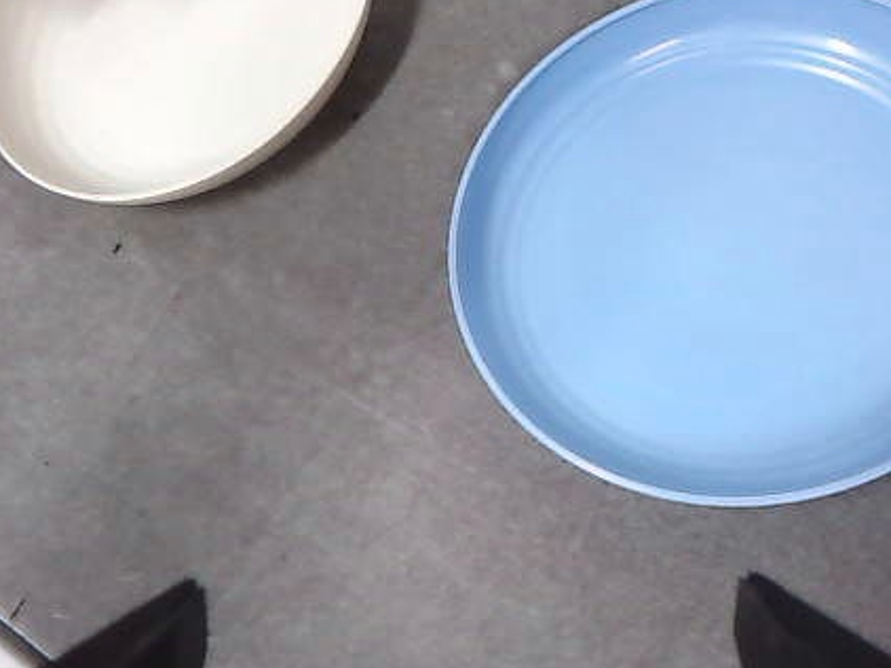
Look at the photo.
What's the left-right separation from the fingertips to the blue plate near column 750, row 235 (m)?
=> right 0.101 meters
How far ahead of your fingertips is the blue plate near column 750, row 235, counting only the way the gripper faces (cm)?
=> 23.8 centimeters
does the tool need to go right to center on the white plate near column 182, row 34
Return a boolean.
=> false
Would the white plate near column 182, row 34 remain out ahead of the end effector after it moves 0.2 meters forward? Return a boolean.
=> true
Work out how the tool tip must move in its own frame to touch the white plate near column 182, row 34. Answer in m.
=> left 0.134 meters, up 0.061 meters, forward 0.367 meters
